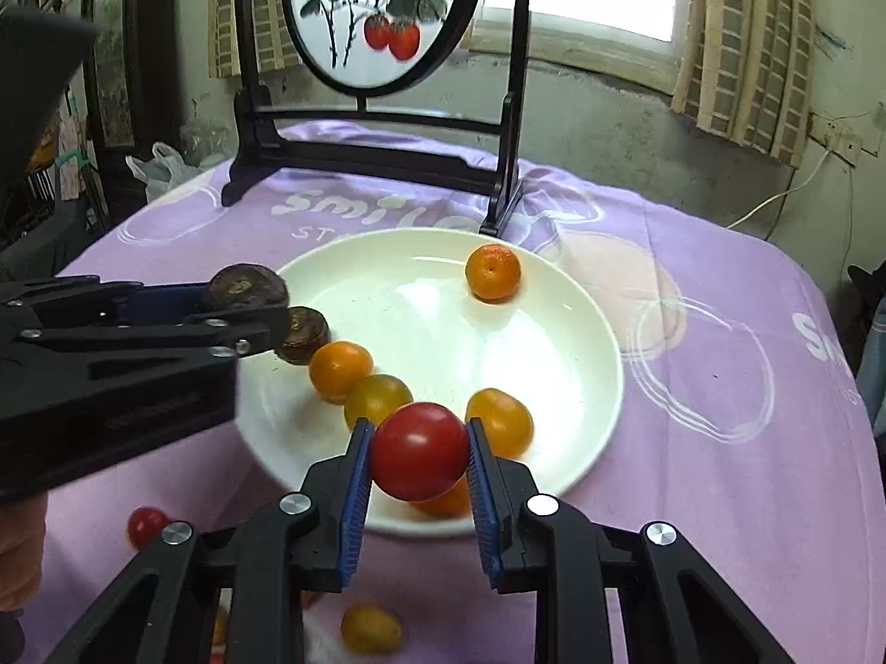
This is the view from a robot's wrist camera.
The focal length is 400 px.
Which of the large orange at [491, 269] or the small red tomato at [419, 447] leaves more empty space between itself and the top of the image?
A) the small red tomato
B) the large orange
A)
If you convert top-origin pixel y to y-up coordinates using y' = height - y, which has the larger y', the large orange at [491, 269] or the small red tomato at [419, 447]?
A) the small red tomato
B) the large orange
B)
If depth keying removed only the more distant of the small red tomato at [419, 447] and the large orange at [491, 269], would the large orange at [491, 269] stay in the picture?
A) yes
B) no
B)
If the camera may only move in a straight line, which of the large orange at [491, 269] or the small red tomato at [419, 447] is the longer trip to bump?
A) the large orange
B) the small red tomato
A)
